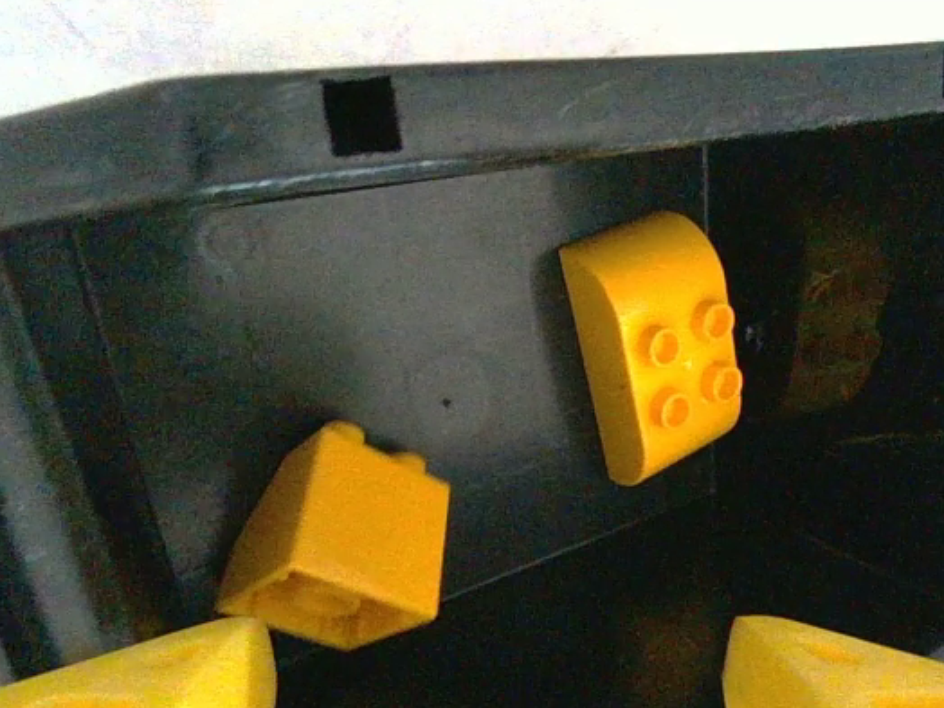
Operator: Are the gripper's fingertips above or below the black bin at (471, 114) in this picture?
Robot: below
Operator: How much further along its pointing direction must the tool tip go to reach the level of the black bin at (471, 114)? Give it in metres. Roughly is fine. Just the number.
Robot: 0.01
